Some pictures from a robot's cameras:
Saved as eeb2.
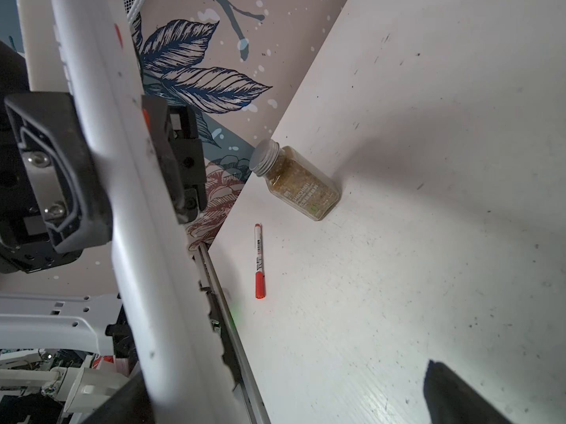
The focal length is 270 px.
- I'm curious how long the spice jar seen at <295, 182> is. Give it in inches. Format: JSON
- {"estimate_in": 4.7}
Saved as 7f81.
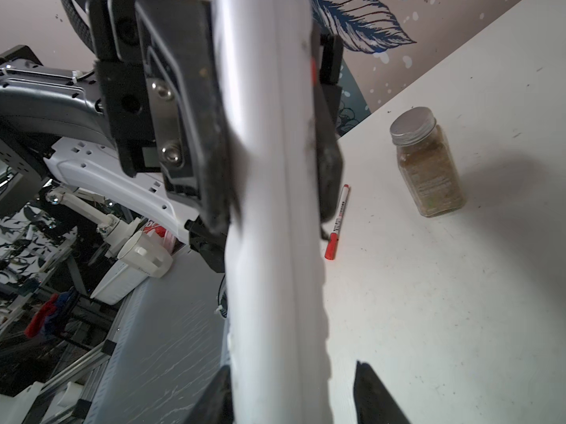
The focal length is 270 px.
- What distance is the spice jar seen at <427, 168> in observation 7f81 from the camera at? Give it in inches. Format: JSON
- {"estimate_in": 10.9}
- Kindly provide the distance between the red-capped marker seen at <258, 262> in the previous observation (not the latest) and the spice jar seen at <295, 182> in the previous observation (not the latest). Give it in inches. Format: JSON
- {"estimate_in": 6.4}
